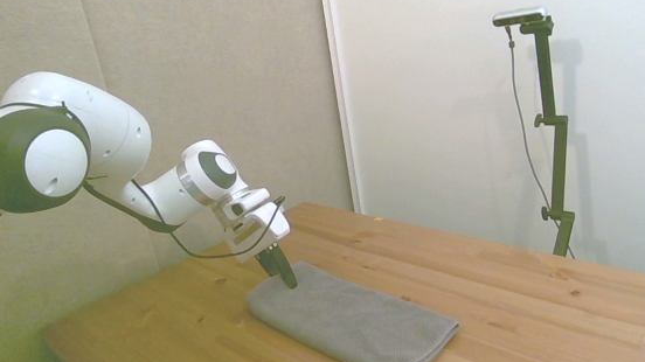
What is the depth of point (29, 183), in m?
0.442
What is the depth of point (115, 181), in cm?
66.9
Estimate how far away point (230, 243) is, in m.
0.996
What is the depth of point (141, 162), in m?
0.667
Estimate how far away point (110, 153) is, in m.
0.614
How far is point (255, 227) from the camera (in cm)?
91.4
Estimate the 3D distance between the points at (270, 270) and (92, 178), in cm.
41.1
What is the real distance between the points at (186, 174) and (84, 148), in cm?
32.3
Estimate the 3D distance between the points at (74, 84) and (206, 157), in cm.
29.6
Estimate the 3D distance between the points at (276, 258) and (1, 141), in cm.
56.6
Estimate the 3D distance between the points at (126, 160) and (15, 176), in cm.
20.4
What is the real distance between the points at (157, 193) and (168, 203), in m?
0.029
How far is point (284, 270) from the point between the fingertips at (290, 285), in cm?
4.3
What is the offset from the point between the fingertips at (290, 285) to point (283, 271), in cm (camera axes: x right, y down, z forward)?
-1.0, -3.5, -2.3
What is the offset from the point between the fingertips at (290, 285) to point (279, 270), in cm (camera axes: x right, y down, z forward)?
-1.7, -3.7, -2.1
